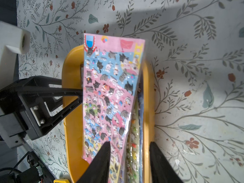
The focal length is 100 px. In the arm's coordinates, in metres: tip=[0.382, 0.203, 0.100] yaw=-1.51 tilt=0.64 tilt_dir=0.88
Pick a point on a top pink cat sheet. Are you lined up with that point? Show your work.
Top pink cat sheet: at (109, 86)
Going straight down, the gripper lands at: (156, 119)
Gap right in the image: about -0.047 m
Gap up in the image: about 0.053 m
Image right, in the arm's axes = (cos(yaw), sin(yaw)) = (cos(-1.51), sin(-1.51)) = (0.061, -0.998)
Image up, in the arm's axes = (-sin(yaw), cos(yaw)) = (0.998, 0.061)
Move = gap right * image right + gap up * image up = -0.047 * (0.061, -0.998) + 0.053 * (0.998, 0.061) = (0.050, 0.050) m
Target = tip + move = (0.382, 0.203) + (0.050, 0.050) = (0.432, 0.253) m
Length of the move = sqrt(0.050^2 + 0.050^2) = 0.071 m
Lined up (within 0.02 m)? 0.071 >= 0.02, so no
